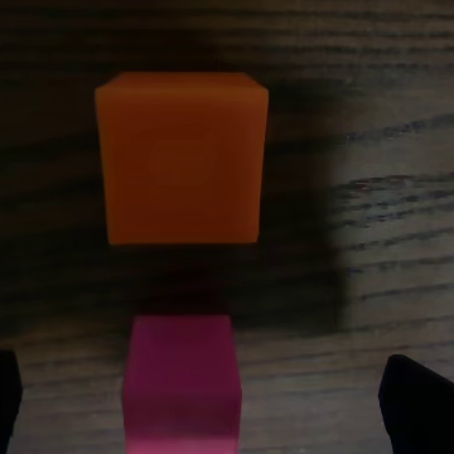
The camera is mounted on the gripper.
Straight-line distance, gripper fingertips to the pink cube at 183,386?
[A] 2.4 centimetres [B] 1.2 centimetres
B
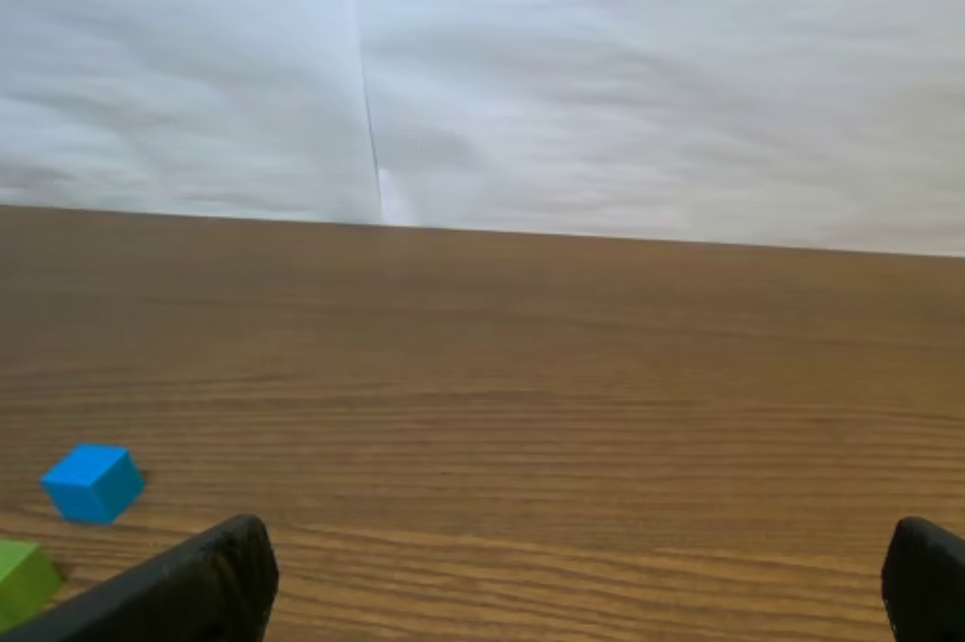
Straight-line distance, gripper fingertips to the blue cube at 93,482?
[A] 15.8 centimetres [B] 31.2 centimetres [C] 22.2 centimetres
B
